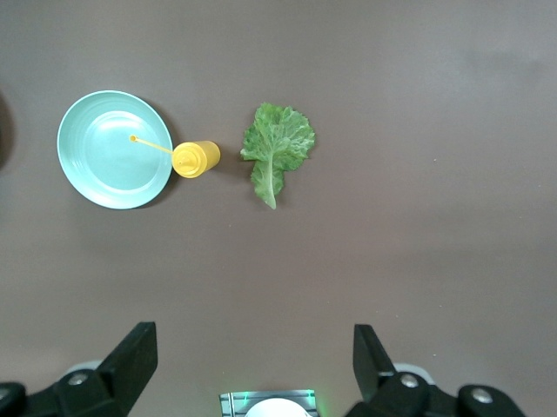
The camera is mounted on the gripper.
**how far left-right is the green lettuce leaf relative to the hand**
right: 0.9 cm

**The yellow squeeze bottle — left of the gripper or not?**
yes

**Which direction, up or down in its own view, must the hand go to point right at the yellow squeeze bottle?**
up

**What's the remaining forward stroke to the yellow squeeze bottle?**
29.3 cm

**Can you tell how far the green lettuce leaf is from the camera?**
56.7 cm

